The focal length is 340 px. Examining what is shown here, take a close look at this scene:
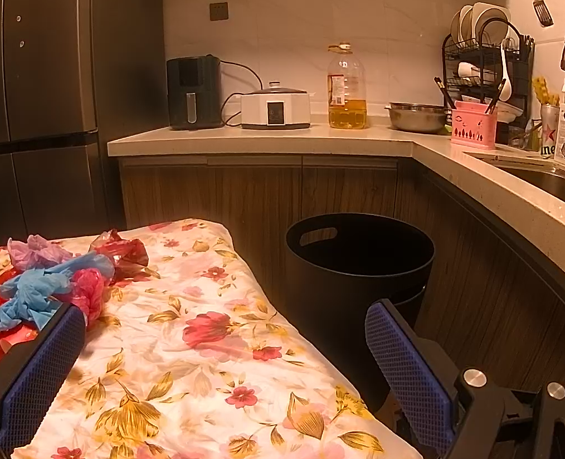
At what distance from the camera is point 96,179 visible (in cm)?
99.1

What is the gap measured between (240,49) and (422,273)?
1.38 meters

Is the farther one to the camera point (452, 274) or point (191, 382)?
point (452, 274)

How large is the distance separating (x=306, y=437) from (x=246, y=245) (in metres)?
0.89

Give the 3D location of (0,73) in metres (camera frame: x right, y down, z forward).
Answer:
(-0.985, -0.560, 0.824)

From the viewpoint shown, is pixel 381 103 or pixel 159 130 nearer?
pixel 159 130

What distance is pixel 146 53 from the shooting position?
1.24 meters

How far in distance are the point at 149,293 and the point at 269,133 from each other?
75.3cm

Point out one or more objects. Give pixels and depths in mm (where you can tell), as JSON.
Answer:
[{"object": "black trash bin", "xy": [359, 271]}, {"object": "sink", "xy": [560, 188]}, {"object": "counter", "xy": [281, 137], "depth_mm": 995}]

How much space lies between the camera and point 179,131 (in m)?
1.26

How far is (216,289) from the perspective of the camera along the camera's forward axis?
1.699ft

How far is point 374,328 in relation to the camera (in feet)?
0.38

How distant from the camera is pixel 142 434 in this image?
0.27 meters

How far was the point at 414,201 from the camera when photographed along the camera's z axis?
1.03 metres

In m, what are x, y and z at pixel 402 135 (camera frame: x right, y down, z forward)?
(0.426, -0.315, 1.116)

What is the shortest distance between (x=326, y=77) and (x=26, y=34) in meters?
1.25

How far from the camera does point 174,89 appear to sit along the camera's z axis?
126.2 cm
